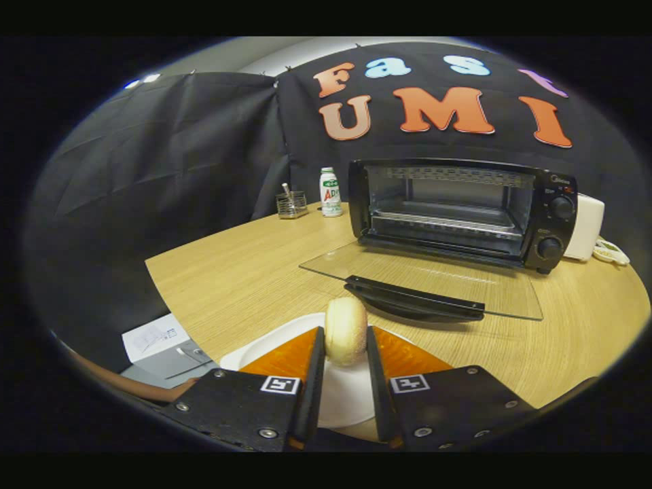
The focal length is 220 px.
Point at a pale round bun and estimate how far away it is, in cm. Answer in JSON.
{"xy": [346, 331], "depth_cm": 12.9}
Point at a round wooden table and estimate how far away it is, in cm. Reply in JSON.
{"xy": [245, 272], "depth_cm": 40.9}
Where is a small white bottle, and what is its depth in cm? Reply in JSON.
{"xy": [331, 192], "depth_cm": 73.1}
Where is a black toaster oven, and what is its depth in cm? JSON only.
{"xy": [462, 210], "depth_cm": 39.2}
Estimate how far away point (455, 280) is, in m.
0.29
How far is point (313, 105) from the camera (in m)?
1.02
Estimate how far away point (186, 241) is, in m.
1.00
